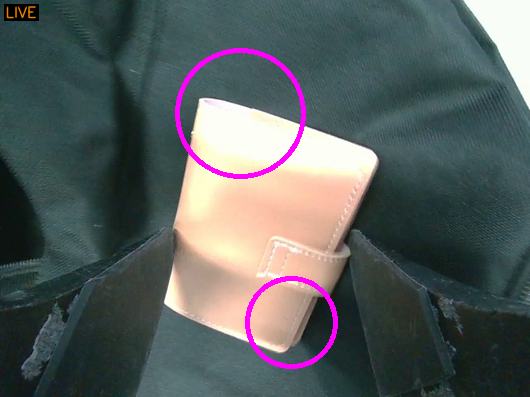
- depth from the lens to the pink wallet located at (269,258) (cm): 14
